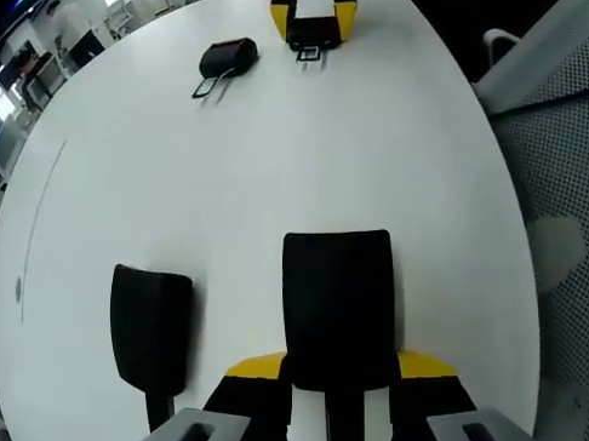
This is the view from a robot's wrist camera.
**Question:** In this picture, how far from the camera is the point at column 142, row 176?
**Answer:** 19.4cm

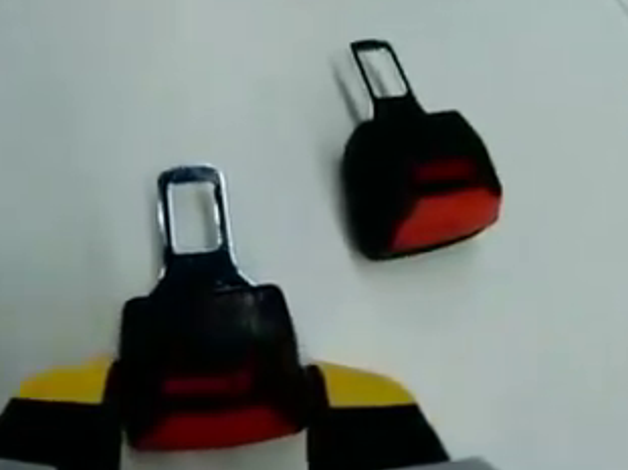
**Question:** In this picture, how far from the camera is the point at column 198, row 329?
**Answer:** 11.5cm

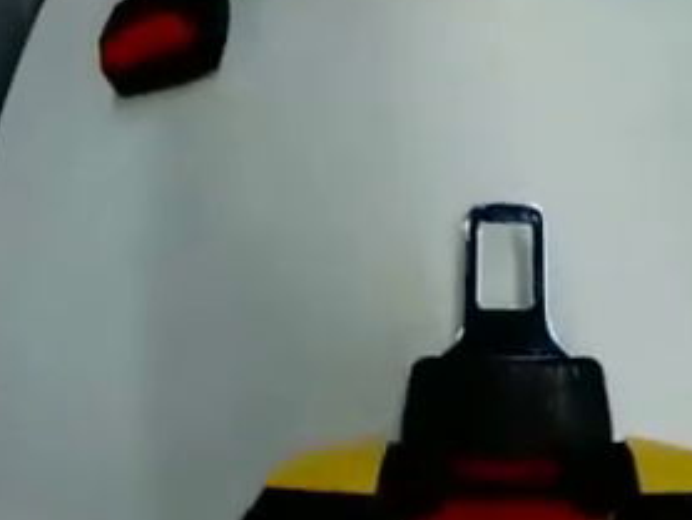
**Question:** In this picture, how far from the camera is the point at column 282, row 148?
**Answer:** 18.0cm

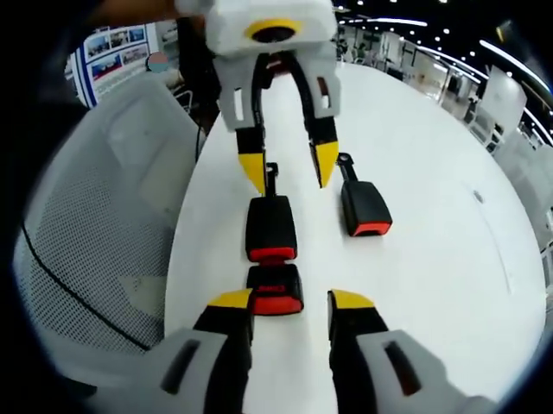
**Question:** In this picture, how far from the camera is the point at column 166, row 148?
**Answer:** 24.2cm

